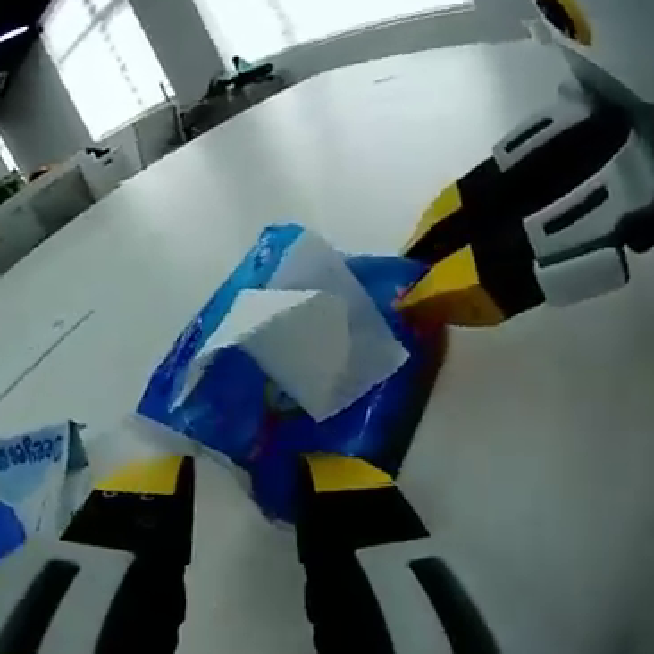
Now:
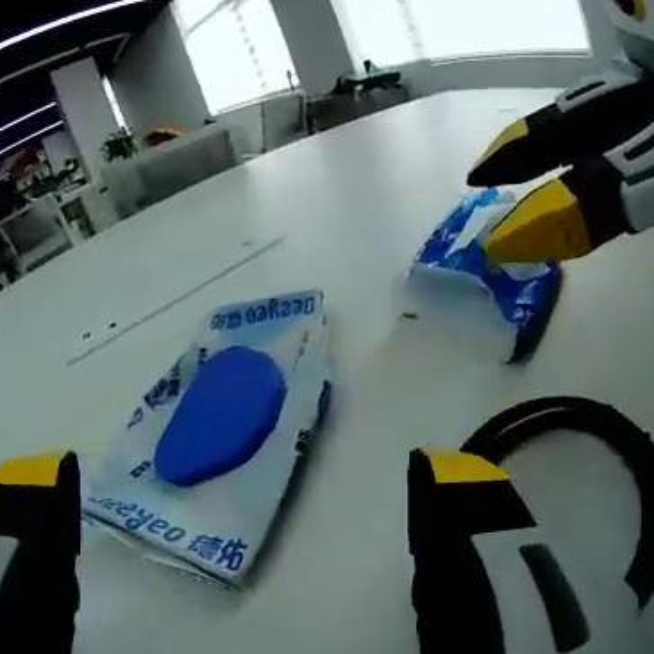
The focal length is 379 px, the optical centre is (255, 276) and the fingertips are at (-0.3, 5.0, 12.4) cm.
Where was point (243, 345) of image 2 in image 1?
[2, 499]
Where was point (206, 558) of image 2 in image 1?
out of view
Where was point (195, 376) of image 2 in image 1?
out of view
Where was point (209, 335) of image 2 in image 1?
out of view
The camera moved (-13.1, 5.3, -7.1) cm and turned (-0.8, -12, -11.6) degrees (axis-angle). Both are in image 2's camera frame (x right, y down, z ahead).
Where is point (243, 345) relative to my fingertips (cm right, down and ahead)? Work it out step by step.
Match in image 1: (2, 499)
Lens distortion: too large to triangulate
Depth ≈ 26.4 cm
Right of the camera = (x - centre x) × depth / focal length = (243 - 255) × 26.4 / 379 = -0.8 cm
Down from the camera = (y - centre y) × depth / focal length = (345 - 276) × 26.4 / 379 = 4.8 cm
From the fingertips = (right, down, depth) - fingertips = (-0.8, 4.8, 26.4) - (-0.3, 5.0, 12.4) = (-0.5, -0.2, 14.0) cm
Is that point where the fingertips would close? no
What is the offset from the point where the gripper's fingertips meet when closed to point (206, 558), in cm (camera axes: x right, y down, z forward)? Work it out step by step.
Match in image 1: out of view, so can't triangulate
Depth ≈ 13.7 cm
Right of the camera ≈ -2.2 cm
Down from the camera ≈ 12.9 cm
From the fingertips = (right, down, depth) - fingertips = (-2.2, 12.9, 13.7) - (-0.3, 5.0, 12.4) = (-1.9, 7.9, 1.3) cm
Is that point where the fingertips would close? no
